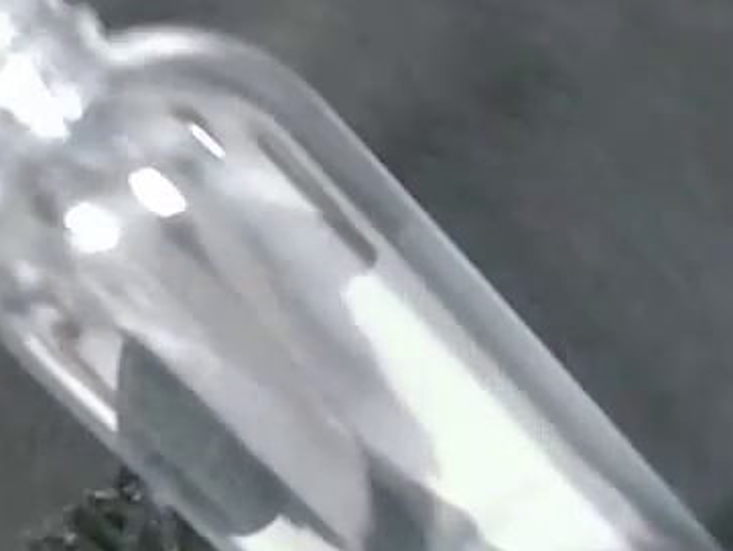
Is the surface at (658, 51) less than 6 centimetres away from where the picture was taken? no
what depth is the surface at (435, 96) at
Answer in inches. Close to 4.4 inches.
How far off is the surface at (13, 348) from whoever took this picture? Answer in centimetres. Roughly 12.5 centimetres.
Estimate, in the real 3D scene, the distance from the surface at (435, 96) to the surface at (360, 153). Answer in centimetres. It comes to 1.2 centimetres.
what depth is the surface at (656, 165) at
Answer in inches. The surface at (656, 165) sits about 4.5 inches away.
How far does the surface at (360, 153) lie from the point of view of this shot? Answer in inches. Looks like 4.7 inches.
